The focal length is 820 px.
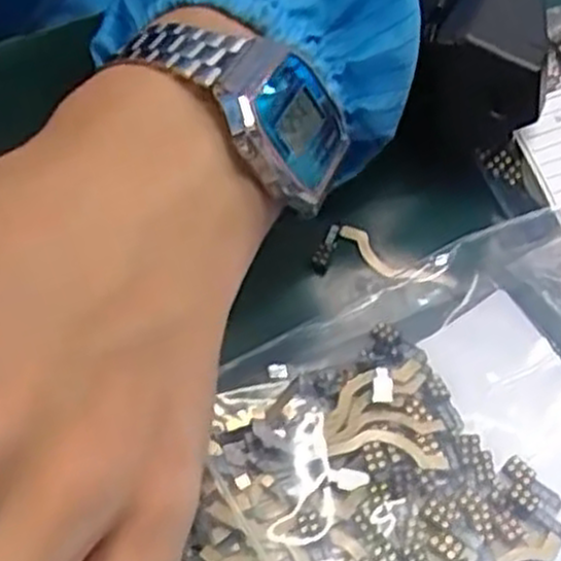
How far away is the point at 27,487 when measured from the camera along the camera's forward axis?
0.448 feet

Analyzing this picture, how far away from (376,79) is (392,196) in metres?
0.055

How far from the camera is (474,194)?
0.253 meters

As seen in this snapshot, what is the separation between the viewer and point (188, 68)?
195mm

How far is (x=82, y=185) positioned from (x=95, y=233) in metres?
0.012

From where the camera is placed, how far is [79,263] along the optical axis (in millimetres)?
158

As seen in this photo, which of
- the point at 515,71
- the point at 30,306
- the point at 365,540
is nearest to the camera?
the point at 30,306

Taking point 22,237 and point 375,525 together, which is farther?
point 375,525

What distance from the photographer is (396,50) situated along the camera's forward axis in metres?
0.217

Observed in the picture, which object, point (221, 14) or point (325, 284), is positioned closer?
point (221, 14)

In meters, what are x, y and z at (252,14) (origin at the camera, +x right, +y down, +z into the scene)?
(-0.007, -0.066, 0.210)

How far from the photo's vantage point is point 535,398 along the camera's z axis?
23.1cm

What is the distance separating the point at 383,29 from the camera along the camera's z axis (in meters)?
0.215

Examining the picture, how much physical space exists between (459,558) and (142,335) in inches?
3.68

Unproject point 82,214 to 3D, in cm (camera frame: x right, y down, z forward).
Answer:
(-3.8, -1.3, 16.5)

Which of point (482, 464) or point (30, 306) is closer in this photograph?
point (30, 306)

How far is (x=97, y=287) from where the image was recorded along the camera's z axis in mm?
157

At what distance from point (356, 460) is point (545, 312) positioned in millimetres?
68

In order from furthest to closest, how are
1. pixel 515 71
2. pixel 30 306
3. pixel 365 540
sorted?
1. pixel 515 71
2. pixel 365 540
3. pixel 30 306

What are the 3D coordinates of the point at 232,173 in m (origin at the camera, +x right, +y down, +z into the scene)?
(-0.011, -0.024, 0.191)

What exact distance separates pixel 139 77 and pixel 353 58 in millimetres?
58

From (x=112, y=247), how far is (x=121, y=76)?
51 millimetres

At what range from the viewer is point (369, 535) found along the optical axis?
0.194 meters
